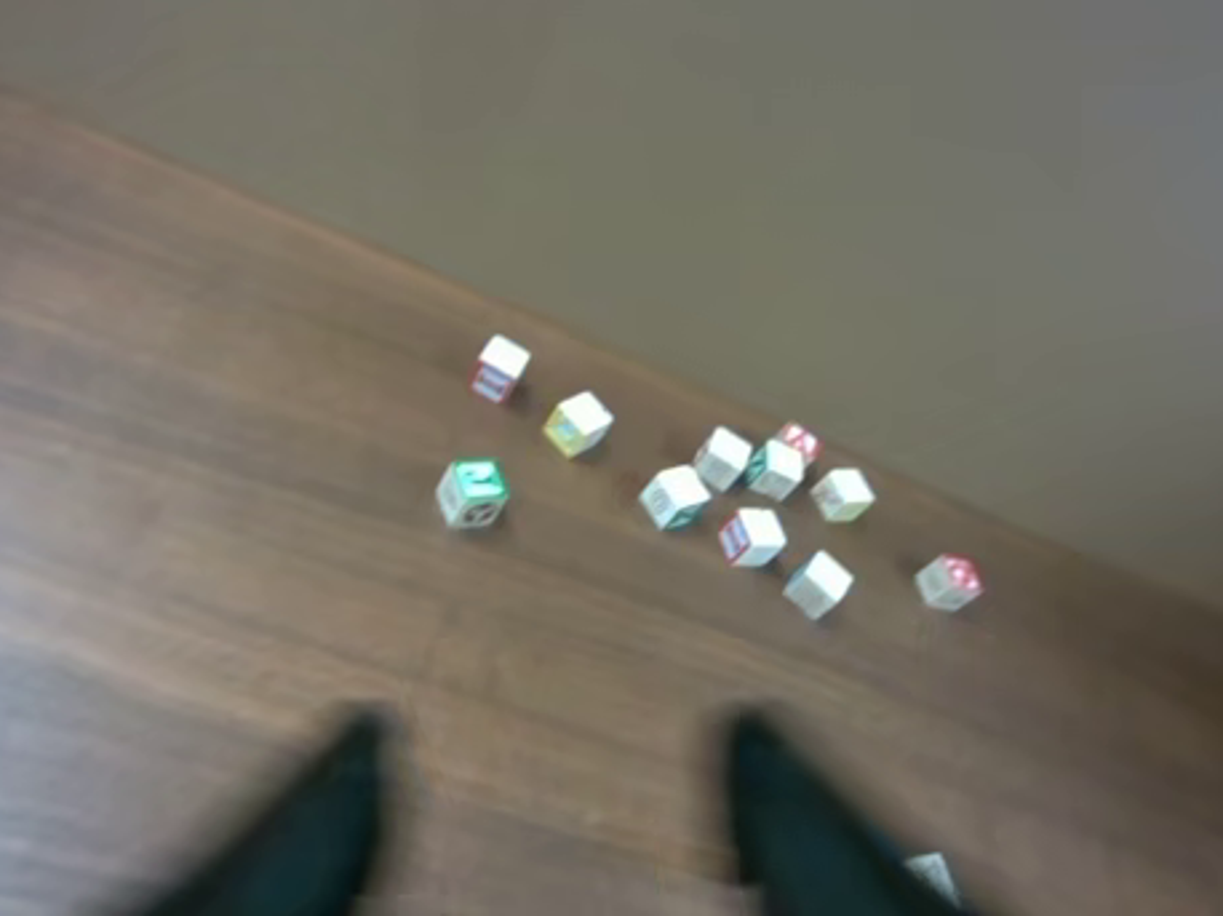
How broad is the green-faced cube at [471, 487]?
[A] 1.9 cm
[B] 4.1 cm

[B] 4.1 cm

Let me know the depth of the red-faced cube at [500, 367].
[A] 113.9 cm
[B] 59.5 cm
[C] 218.1 cm
[D] 417.8 cm

[B] 59.5 cm

Find the real distance, not the image one, between the red-faced cube at [500, 367] and the green-faced cube at [471, 487].
[A] 11.2 cm
[B] 16.0 cm

[A] 11.2 cm

